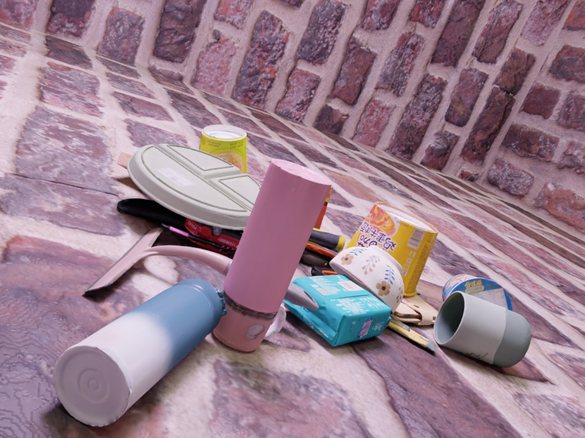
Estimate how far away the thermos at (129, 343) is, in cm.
53.8
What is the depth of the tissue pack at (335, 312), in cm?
77.7
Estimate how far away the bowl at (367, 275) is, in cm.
86.6
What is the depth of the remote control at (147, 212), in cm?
92.1
